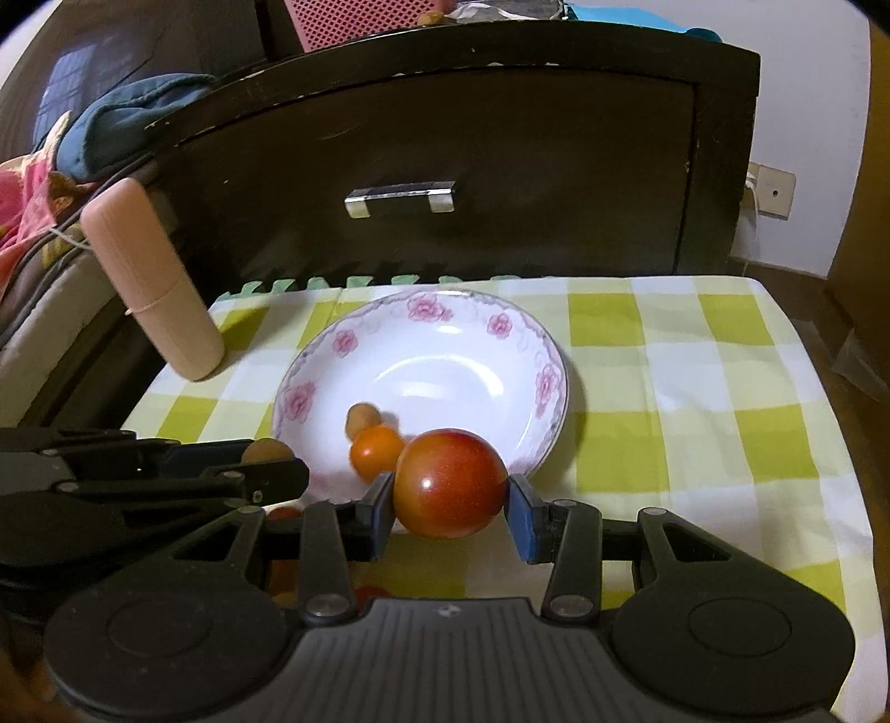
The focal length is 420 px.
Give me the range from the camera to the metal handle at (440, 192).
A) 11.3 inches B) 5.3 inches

A)

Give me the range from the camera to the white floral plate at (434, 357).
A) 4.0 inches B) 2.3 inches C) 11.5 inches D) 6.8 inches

C)

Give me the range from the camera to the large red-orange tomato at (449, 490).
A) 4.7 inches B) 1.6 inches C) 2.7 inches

A)

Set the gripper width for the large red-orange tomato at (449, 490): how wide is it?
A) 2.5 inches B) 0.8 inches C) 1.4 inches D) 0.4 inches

C)

